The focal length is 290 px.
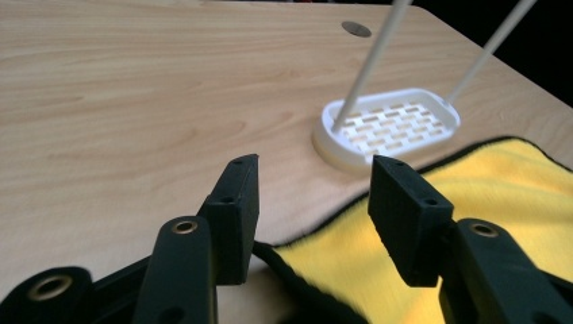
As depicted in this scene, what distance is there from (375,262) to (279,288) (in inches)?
2.58

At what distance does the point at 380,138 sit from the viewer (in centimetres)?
27.2

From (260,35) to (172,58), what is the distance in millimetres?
122

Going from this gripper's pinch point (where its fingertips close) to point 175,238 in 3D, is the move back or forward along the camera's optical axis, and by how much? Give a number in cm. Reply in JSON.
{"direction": "back", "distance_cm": 5.0}

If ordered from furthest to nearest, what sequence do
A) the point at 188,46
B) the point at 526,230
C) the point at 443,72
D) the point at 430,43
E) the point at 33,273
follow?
the point at 430,43
the point at 443,72
the point at 188,46
the point at 526,230
the point at 33,273

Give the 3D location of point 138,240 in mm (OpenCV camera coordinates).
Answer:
(-89, 47, 175)

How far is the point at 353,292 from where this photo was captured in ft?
0.591

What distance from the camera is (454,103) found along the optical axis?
0.372 metres

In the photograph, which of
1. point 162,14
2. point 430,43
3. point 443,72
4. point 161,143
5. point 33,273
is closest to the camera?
point 33,273

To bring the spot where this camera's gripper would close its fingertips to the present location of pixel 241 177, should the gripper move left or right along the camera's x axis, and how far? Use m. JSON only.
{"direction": "left", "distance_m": 0.023}

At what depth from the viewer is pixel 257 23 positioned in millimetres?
387

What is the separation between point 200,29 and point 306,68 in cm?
13.3

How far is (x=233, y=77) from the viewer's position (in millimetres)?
299

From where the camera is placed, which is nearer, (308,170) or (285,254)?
(285,254)

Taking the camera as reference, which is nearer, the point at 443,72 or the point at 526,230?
the point at 526,230

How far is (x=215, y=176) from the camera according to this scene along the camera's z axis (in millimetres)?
217

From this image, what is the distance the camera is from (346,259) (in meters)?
0.193

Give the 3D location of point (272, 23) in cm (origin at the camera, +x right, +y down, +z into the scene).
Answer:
(-2.0, -18.9, 39.7)

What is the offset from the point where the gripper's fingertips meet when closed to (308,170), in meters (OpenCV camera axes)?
(0.008, -0.001, 0.128)

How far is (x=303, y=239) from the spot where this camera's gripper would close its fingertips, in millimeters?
96

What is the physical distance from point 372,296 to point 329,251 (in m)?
0.037

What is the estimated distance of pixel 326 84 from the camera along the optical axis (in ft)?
1.086

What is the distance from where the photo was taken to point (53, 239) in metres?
0.164

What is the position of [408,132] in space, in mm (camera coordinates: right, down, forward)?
(119, -29, 287)

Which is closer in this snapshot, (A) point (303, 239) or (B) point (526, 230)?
(A) point (303, 239)

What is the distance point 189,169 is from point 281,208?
73 mm
